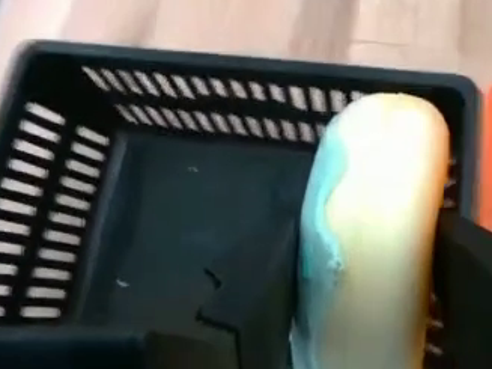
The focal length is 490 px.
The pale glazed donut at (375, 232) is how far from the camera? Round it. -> The pale glazed donut at (375, 232) has a depth from the camera of 3 inches.
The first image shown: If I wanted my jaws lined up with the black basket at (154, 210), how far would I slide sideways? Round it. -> For the fingers to line up with the black basket at (154, 210), the hand should shift 3 inches left.
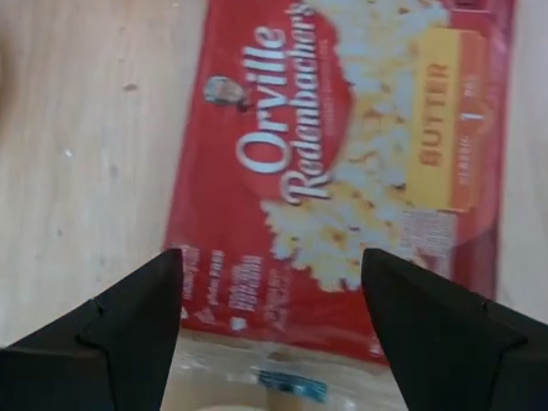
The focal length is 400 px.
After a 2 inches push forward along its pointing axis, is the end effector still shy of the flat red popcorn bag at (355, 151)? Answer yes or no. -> No.
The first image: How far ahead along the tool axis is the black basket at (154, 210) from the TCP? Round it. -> For the fingertips to be even with the black basket at (154, 210), the arm must advance 3 inches.
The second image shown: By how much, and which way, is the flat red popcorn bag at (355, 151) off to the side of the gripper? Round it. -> Relative to the jaws, the side-to-side position of the flat red popcorn bag at (355, 151) is 1 inch right.
